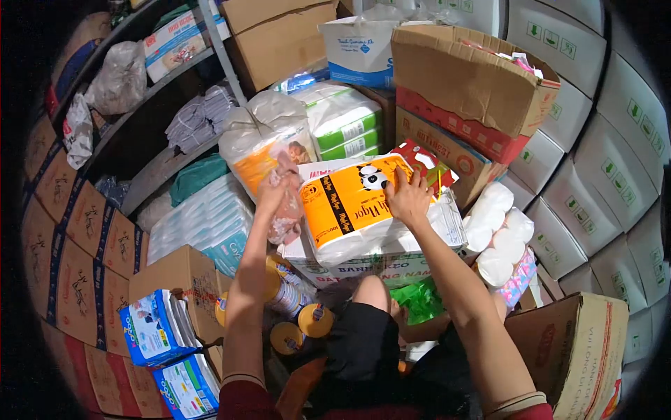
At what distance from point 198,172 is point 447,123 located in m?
1.289

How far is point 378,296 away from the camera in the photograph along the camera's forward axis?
481 mm

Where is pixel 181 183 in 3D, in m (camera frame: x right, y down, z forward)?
(-1.043, -0.173, 1.021)

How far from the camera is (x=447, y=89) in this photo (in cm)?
44.6

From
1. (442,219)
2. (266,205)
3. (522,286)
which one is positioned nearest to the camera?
(266,205)

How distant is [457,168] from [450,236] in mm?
233

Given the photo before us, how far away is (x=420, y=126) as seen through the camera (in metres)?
0.658

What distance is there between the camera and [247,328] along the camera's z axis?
0.920 ft

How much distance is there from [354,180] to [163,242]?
1150mm

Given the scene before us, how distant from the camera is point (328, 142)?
766 mm

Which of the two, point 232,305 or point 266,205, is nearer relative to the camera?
point 232,305

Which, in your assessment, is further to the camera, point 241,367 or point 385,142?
point 385,142

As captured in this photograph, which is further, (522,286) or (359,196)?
(522,286)

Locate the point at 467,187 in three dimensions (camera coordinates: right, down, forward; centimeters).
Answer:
(36.9, -7.8, 60.5)

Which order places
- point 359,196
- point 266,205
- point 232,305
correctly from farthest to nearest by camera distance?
point 359,196, point 266,205, point 232,305

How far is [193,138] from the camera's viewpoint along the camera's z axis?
873 mm

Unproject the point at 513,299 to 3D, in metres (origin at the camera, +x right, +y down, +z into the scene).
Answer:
(0.625, 0.334, 0.596)

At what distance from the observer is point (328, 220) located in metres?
0.453

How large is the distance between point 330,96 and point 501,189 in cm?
77.8

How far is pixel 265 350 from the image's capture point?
632mm

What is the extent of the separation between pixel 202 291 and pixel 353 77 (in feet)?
3.444

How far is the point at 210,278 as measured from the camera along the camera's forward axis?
2.383 ft

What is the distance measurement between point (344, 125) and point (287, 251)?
0.488m
